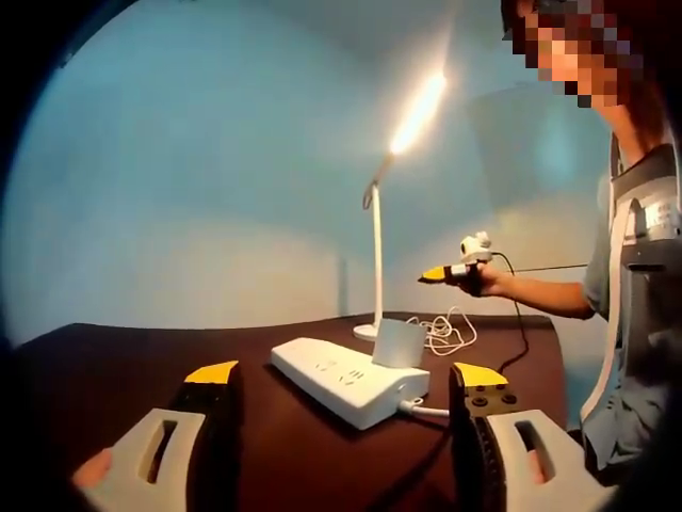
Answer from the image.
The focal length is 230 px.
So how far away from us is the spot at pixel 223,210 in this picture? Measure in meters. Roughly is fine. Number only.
0.57

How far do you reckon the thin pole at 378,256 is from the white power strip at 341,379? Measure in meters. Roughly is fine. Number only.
0.40

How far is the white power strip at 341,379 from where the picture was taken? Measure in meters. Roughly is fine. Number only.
0.21

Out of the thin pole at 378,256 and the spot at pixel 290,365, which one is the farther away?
thin pole at 378,256

